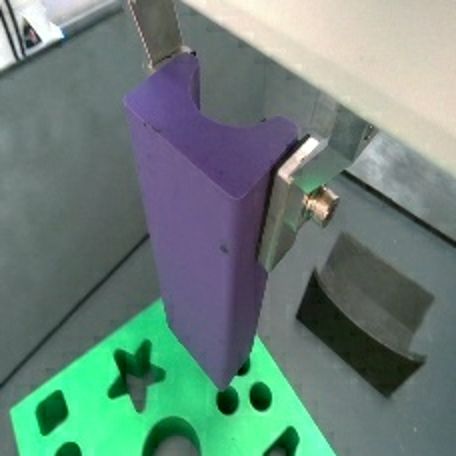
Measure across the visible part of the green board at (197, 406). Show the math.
True size ~ 27.0 cm
Edges: (15, 406), (303, 406)
Apparent size = 303 - 15 = 288 px
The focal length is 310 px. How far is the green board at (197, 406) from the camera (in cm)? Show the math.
Distance = focal length * true size / apparent size = 310 * 27.0 / 288 = 29.1 cm
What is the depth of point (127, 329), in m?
0.328
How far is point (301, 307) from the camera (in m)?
0.375
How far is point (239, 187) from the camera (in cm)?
10.6
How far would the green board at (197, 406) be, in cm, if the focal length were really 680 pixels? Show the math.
Distance = focal length * true size / apparent size = 680 * 27.0 / 288 = 63.8 cm
